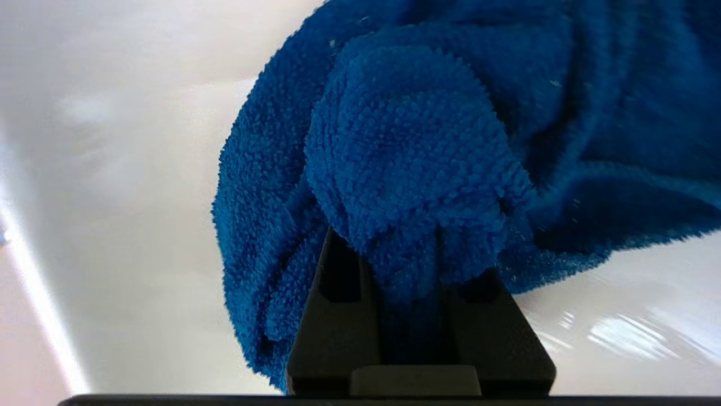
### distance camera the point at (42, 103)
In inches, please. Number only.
8.4

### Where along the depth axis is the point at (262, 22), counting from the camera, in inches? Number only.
6.2

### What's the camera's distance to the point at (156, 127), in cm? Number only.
19.2

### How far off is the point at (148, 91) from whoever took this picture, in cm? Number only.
18.6

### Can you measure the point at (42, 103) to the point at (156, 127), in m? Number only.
0.085

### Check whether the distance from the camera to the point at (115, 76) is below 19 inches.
yes

